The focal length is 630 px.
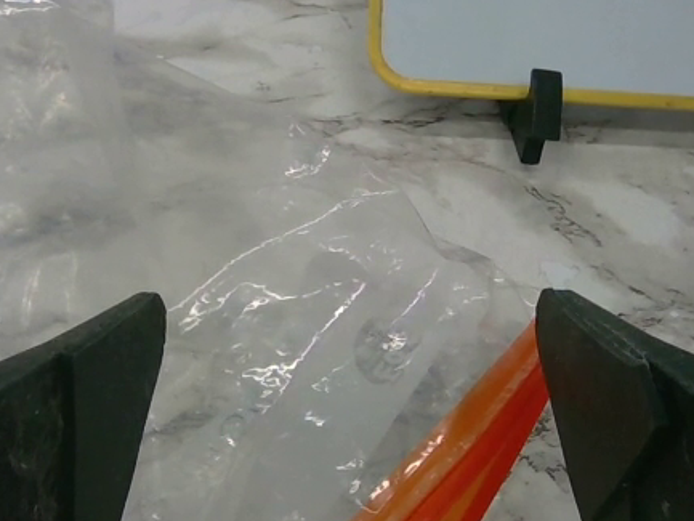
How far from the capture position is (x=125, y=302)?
138 mm

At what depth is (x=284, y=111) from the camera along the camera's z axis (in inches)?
11.84

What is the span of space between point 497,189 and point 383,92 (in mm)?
79

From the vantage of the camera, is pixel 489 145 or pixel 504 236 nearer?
pixel 504 236

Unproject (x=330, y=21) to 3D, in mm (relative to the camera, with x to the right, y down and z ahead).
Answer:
(-9, -132, 342)

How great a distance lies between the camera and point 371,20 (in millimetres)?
276

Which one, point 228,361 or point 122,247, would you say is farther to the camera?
point 122,247

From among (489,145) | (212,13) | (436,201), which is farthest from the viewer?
(212,13)

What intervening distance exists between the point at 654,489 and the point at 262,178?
0.215m

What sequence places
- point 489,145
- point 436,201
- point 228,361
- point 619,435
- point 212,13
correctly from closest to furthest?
point 619,435
point 228,361
point 436,201
point 489,145
point 212,13

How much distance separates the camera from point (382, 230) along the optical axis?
0.264 m

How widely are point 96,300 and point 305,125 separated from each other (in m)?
0.121

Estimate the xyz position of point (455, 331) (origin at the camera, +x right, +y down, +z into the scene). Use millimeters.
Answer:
(41, 26, 239)

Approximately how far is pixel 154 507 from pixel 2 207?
0.140m

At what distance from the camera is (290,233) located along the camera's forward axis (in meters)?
0.261

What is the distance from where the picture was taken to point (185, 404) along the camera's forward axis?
0.219 meters

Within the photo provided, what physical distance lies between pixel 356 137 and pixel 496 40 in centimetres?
7.7

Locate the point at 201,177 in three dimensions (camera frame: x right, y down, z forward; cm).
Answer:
(-6.3, -3.6, 27.6)

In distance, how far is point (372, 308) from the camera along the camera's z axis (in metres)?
0.243

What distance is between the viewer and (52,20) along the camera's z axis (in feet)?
1.086

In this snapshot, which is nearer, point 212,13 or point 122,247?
point 122,247

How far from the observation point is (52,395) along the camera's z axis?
9.9 centimetres
